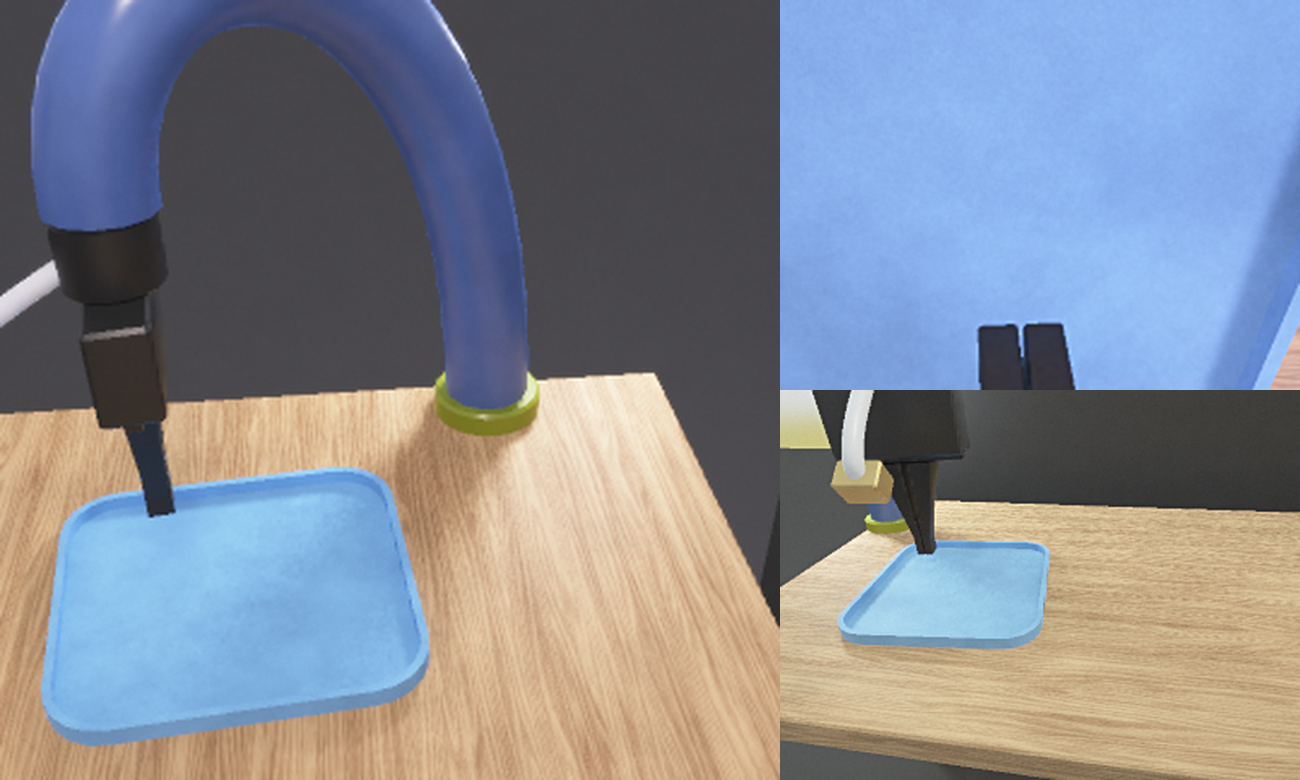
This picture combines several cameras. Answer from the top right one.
The camera sees pixel column 856, row 192 at a depth of 19.2cm.
From the lens, pixel column 1123, row 173 is about 19.5cm away.
The tray at column 934, row 128 has a depth from the camera of 18.3cm.
The camera is separated from pixel column 1071, row 353 by 23.5cm.
The actual distance between the tray at column 934, row 128 and pixel column 1223, row 8 is close to 7.8cm.
The distance between the camera and pixel column 1239, row 157 comes out to 19.5cm.
